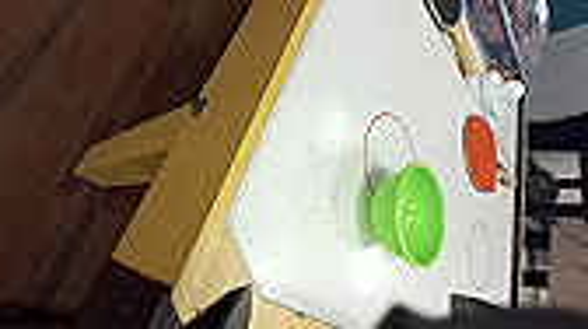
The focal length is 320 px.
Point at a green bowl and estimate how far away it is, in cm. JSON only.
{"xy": [411, 211], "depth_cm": 37.8}
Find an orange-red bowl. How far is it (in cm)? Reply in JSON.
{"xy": [477, 152], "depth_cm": 60.5}
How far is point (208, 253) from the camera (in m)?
0.207
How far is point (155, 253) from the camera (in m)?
0.234
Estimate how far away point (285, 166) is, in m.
0.281
